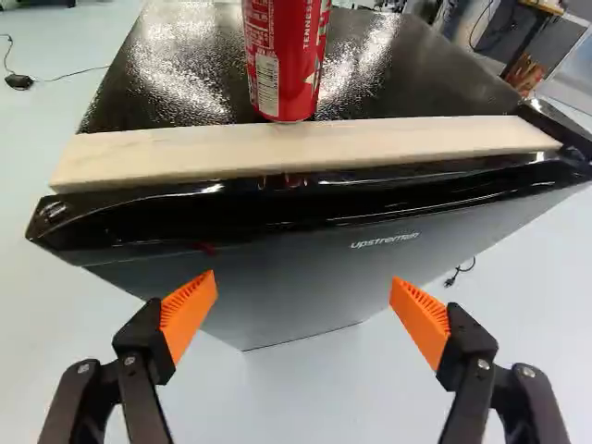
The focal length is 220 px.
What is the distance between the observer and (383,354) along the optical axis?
82.4 centimetres

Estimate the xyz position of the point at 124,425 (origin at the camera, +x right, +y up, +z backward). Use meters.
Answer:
(-0.526, -0.565, -0.629)

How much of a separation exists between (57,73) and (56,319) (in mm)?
2043

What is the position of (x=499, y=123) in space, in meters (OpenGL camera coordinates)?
(0.204, 0.114, -0.226)

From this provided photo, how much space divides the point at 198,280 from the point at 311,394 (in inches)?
30.07

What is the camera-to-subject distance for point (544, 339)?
0.915 m

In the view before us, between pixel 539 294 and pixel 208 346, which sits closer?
pixel 208 346

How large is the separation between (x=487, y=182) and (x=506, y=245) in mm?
1334

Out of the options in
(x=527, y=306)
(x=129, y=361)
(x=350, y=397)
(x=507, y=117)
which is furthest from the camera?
(x=527, y=306)

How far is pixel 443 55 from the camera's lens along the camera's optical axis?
1.066ft

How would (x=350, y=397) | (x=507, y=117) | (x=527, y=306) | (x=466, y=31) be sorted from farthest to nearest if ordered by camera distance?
(x=466, y=31)
(x=527, y=306)
(x=350, y=397)
(x=507, y=117)

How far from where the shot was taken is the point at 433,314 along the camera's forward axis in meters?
0.132

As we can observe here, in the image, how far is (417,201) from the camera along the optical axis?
0.186m

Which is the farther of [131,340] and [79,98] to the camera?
[79,98]

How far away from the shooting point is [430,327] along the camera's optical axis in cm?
12.7

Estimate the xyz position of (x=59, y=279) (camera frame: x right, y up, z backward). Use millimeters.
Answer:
(-940, -180, -830)

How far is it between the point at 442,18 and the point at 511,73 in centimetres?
98.6

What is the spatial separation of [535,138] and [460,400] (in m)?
0.270

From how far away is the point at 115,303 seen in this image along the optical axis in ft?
2.648

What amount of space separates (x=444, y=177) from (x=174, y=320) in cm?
22.3

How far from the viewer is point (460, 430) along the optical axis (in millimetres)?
78

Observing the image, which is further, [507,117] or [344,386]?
[344,386]

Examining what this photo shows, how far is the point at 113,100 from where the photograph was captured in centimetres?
19.7
